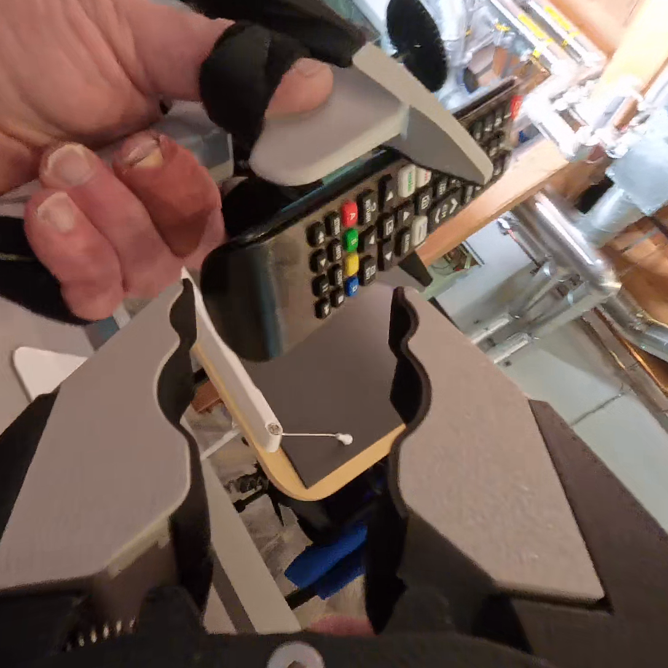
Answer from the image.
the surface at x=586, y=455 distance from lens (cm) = 8.4
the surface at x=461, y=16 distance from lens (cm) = 316.1
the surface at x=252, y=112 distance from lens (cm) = 14.3
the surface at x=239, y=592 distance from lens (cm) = 59.7
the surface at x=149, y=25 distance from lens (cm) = 14.2
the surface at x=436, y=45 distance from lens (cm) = 193.1
